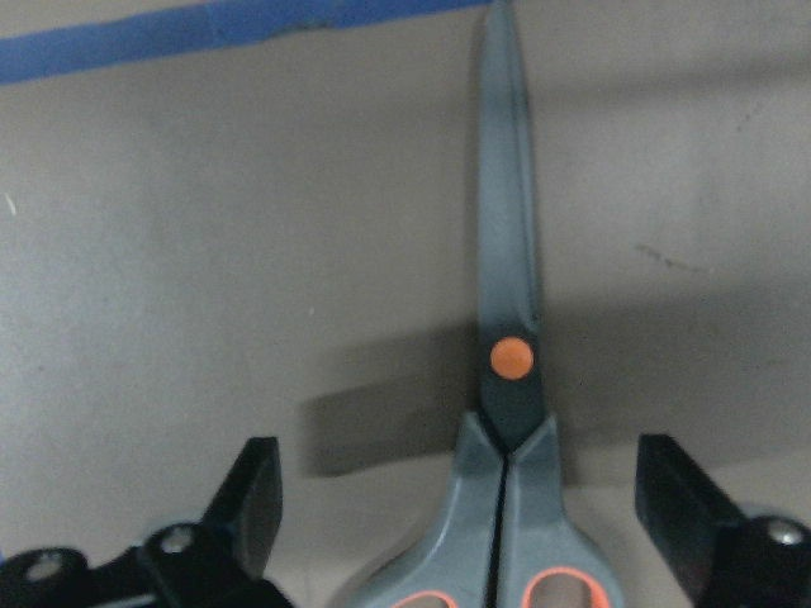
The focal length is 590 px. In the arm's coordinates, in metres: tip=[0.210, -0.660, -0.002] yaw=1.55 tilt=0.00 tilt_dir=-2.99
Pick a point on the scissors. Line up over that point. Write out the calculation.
Scissors: pixel (502, 537)
Where the gripper would land: (458, 445)
Offset right in the picture ≈ 0.010 m
Offset up in the picture ≈ -0.020 m
Picture right, in the arm's axes = (cos(yaw), sin(yaw)) = (cos(1.55), sin(1.55)) = (0.021, 1.000)
Picture up, in the arm's axes = (-sin(yaw), cos(yaw)) = (-1.000, 0.021)
Move = offset right · picture right + offset up · picture up = 0.010 · (0.021, 1.000) + (-0.020) · (-1.000, 0.021) = (0.020, 0.010) m
Target = tip + move = (0.210, -0.660) + (0.020, 0.010) = (0.230, -0.650) m
Length of the move = √(0.020² + 0.010²) = 0.022 m
Lined up before moving (within 0.02 m)? 0.022 ≥ 0.02, so no
